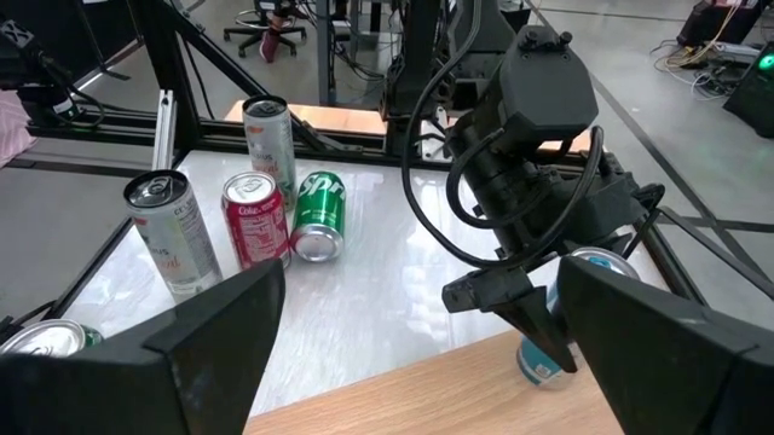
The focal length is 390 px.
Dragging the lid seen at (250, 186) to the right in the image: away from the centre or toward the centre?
toward the centre
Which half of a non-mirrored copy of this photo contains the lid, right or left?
left
